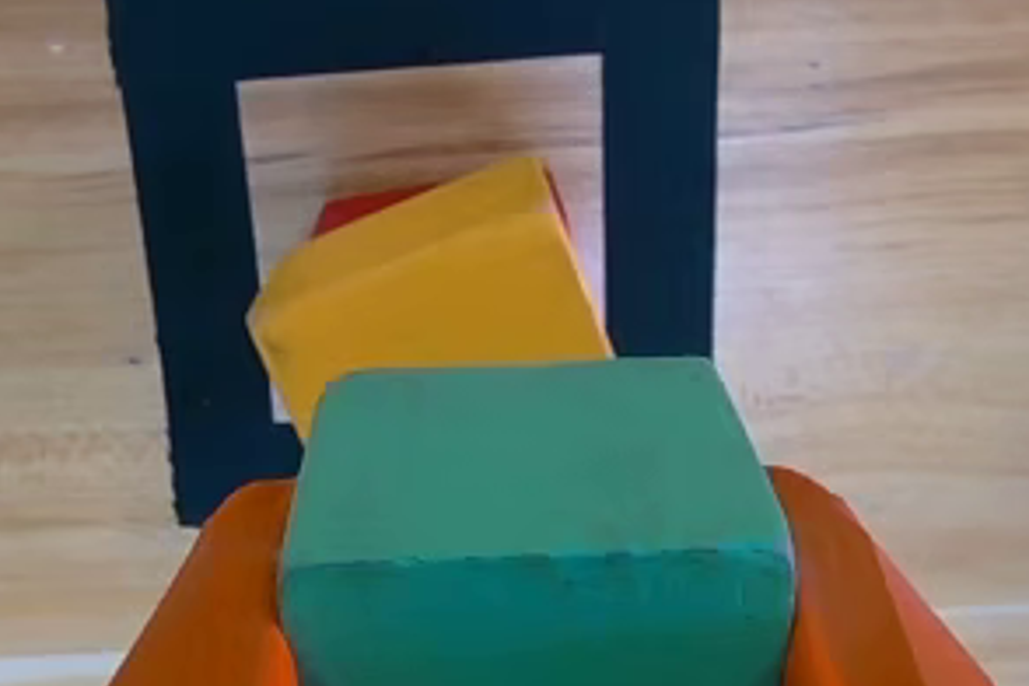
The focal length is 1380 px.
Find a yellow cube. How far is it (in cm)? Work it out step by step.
Pixel: (463, 278)
Endpoints: (267, 365), (573, 252)
Size in pixels = √((573 − 267)² + (365 − 252)²) = 326 px
True size ≈ 4.0 cm
Distance from the camera = focal length × true size / size in pixels = 1380 × 4.0 / 326 = 16.9 cm
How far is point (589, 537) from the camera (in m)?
0.11
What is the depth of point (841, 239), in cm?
24.5
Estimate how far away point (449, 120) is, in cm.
23.8
